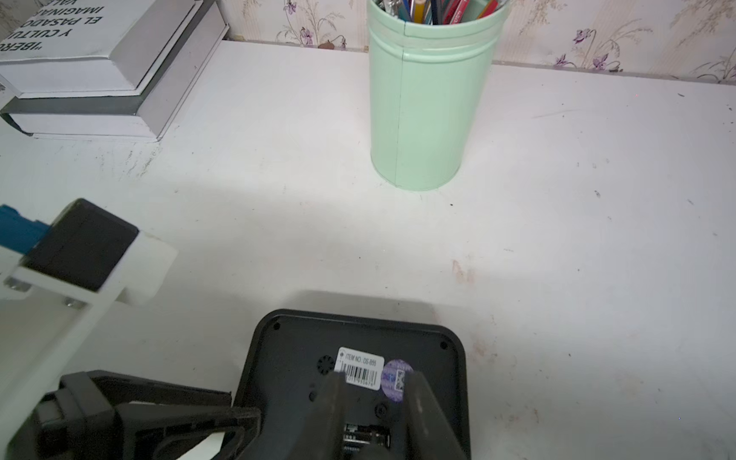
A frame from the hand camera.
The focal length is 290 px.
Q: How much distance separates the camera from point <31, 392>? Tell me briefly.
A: Close to 0.105 m.
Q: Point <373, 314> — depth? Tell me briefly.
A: It's about 0.249 m away.
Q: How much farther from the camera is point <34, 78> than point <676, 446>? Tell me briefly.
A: by 0.126 m
